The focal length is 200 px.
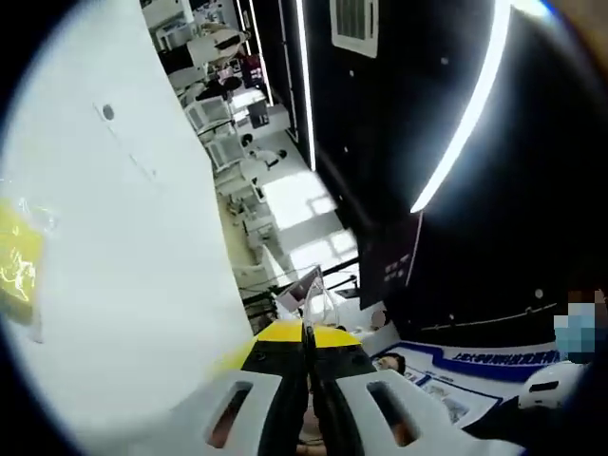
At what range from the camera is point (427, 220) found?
8.077ft

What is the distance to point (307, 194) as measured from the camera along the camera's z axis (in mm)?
5669

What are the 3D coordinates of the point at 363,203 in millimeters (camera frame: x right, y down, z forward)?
(1200, -534, 4215)

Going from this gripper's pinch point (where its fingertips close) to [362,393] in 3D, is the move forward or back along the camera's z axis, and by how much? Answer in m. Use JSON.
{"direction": "back", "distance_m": 0.077}

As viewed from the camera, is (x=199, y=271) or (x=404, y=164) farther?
(x=404, y=164)

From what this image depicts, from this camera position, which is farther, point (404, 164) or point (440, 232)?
point (404, 164)

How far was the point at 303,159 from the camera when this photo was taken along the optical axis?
20.135ft

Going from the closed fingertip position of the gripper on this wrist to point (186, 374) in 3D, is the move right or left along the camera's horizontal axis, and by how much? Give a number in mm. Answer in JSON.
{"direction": "left", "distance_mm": 202}

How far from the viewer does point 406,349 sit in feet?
10.23

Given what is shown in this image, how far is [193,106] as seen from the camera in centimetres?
179.0

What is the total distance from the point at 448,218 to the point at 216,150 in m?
3.37

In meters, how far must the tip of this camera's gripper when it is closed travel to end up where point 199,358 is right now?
0.33

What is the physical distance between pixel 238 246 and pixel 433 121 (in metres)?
4.05

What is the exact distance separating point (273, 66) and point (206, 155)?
20.335ft

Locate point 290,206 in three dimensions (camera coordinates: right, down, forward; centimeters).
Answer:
(-47.6, -59.8, 546.4)

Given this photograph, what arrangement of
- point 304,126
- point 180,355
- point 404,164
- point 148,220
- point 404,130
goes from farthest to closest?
1. point 304,126
2. point 404,164
3. point 404,130
4. point 148,220
5. point 180,355

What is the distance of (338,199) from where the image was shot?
5630 millimetres

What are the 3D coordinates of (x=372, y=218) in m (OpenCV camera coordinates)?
(1.352, -0.219, 4.033)

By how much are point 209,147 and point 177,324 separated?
9.675 feet

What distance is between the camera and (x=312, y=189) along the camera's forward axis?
5747 millimetres

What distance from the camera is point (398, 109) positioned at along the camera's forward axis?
2126mm

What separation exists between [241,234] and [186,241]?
454.9cm

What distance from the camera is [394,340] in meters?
3.88

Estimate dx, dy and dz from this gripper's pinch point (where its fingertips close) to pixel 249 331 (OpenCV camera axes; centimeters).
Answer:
(-20.5, 31.5, 50.7)

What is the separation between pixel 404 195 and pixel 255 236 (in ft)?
11.88

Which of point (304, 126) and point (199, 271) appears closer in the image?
point (199, 271)

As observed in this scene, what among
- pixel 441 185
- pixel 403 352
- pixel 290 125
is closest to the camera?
pixel 441 185
